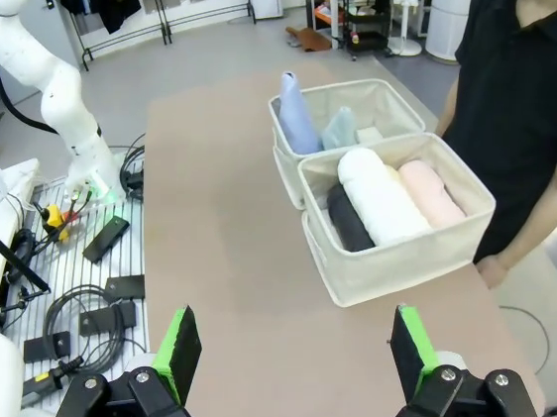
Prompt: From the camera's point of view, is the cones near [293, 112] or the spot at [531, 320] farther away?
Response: spot at [531, 320]

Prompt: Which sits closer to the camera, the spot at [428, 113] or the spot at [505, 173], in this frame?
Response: spot at [505, 173]

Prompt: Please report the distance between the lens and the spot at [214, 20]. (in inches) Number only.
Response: 155.3

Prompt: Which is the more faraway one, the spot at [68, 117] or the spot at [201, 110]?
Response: spot at [201, 110]

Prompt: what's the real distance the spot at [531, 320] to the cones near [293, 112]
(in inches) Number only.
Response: 57.7

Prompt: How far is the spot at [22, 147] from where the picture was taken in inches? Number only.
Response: 108.7

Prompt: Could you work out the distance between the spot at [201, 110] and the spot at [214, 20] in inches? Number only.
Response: 141.7

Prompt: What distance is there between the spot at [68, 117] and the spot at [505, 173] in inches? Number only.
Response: 40.4

